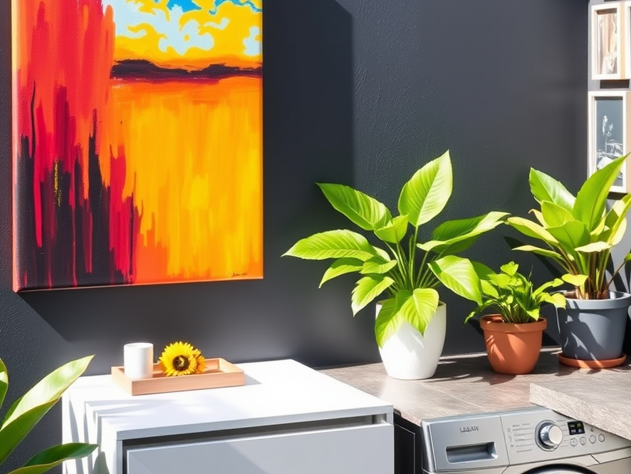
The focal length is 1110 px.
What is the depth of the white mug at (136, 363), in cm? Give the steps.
Edge pixels: (138, 342), (138, 379)
Actual span ≈ 8.5 cm
Apparent span = 379 - 342 = 37 px
Depth = focal length * actual span / apparent span = 1110 * 8.5 / 37 = 255.0 cm
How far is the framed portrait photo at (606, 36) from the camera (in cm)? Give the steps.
Edge pixels: (607, 4), (608, 80)
Actual span ≈ 21.8 cm
Apparent span = sqrt((608 - 607)^2 + (80 - 4)^2) = 76 px
Depth = focal length * actual span / apparent span = 1110 * 21.8 / 76 = 318.4 cm
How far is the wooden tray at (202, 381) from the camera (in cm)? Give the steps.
Edge pixels: (113, 382), (242, 371)
Actual span ≈ 29.4 cm
Apparent span = sqrt((242 - 113)^2 + (382 - 371)^2) = 129 px
Depth = focal length * actual span / apparent span = 1110 * 29.4 / 129 = 253.0 cm
